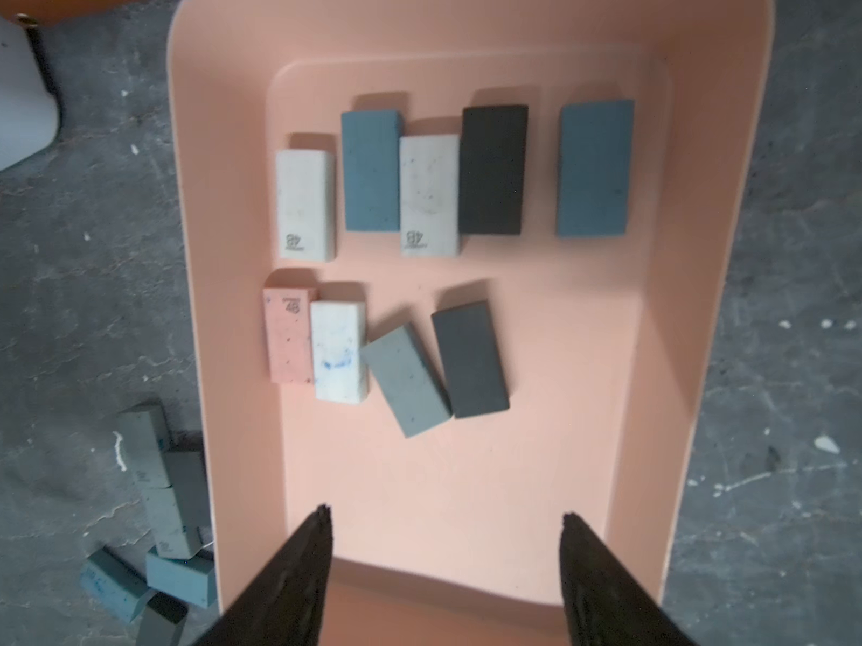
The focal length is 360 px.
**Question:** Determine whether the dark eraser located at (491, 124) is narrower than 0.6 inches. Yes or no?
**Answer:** No

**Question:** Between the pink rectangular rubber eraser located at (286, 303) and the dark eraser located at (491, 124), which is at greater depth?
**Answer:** pink rectangular rubber eraser

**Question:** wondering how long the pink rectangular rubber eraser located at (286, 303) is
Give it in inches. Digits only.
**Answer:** 1.7

